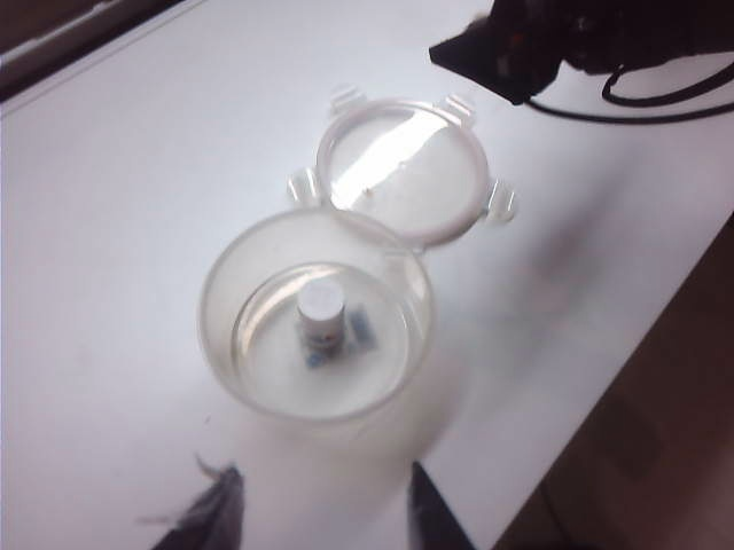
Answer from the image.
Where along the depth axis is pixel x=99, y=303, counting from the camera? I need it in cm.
41 cm
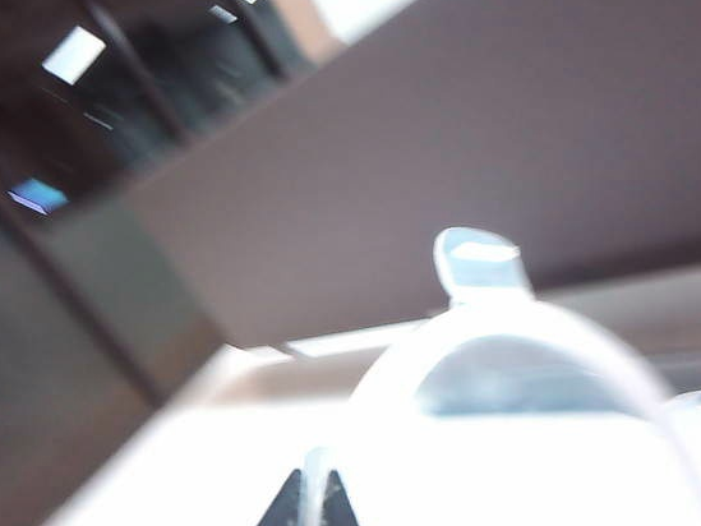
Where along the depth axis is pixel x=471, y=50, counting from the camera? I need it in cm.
44 cm
